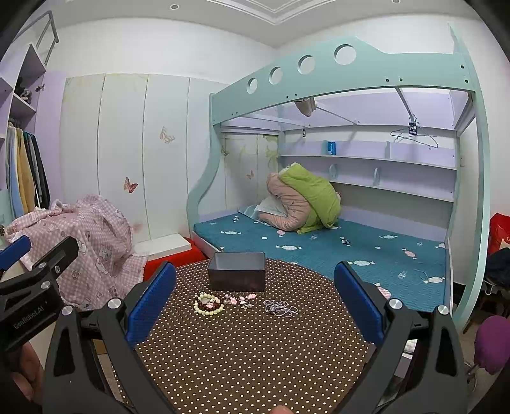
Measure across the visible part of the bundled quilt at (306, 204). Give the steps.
Physical size ≈ 67.9 cm
Endpoints: (267, 187), (337, 218)
Size in the image = √((337 − 267)² + (218 − 187)²) = 77 px
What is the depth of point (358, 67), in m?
0.608
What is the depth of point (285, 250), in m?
1.297
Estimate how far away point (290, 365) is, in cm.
25.1
